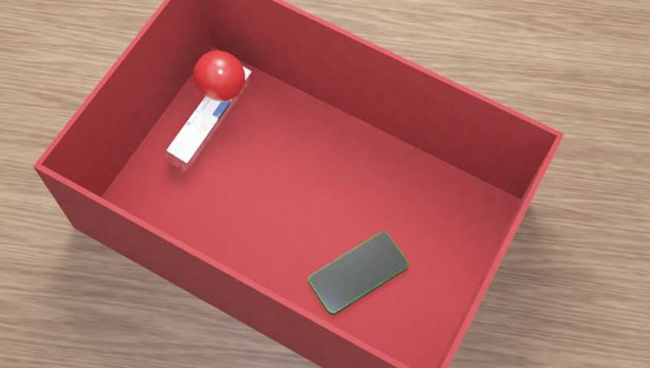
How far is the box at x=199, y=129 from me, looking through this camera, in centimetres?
about 135 cm
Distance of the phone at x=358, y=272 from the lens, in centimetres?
about 130 cm
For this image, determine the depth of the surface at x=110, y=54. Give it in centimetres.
about 147 cm
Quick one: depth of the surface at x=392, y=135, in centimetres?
about 140 cm
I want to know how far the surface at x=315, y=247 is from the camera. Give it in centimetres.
about 132 cm
